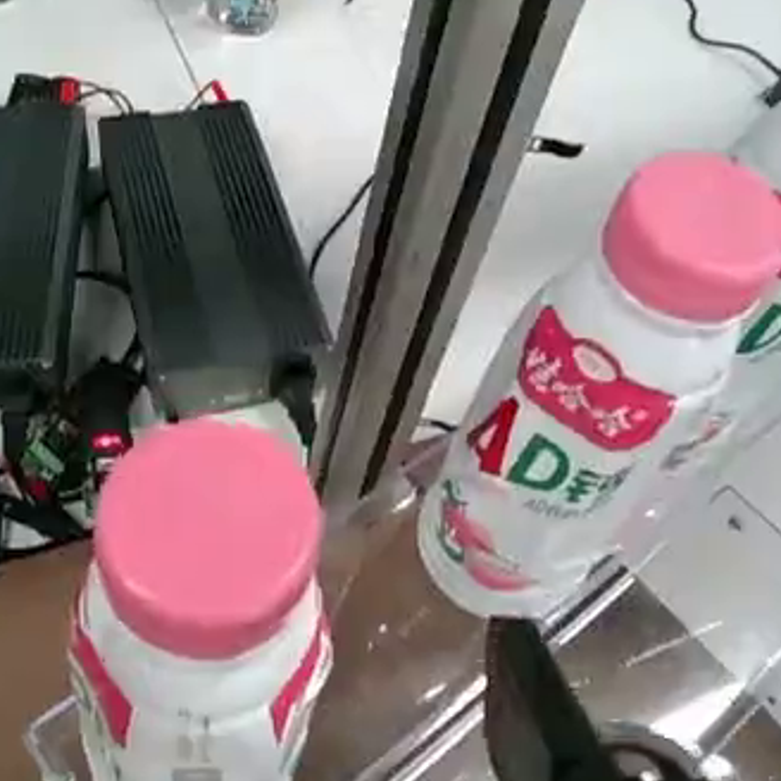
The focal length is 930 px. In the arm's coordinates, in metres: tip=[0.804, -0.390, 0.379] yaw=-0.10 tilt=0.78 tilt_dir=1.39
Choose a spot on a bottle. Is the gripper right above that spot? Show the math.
Bottle: at (610, 365)
Spot straight below the gripper: (229, 631)
Offset right in the image ≈ 0.093 m
Offset up in the image ≈ 0.081 m
Image right, in the arm's axes = (cos(yaw), sin(yaw)) = (cos(-0.10), sin(-0.10)) = (0.995, -0.100)
Image up, in the arm's axes = (-sin(yaw), cos(yaw)) = (0.100, 0.995)
Move = offset right · image right + offset up · image up = 0.093 · (0.995, -0.100) + 0.081 · (0.100, 0.995) = (0.101, 0.071) m
New position = tip + move = (0.804, -0.390) + (0.101, 0.071) = (0.905, -0.319) m
Distance to move = √(0.101² + 0.071²) = 0.123 m
Lined up (within 0.02 m)? 0.123 ≥ 0.02, so no
